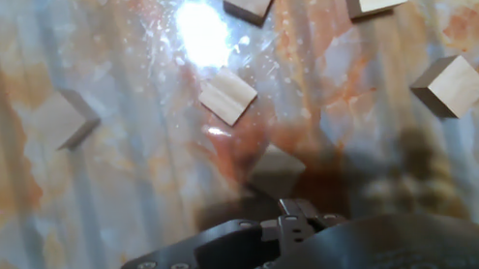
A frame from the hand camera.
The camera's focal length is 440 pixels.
Is the pale block at <227, 96> small enough across to fit a 6 cm opening?
Answer: Yep
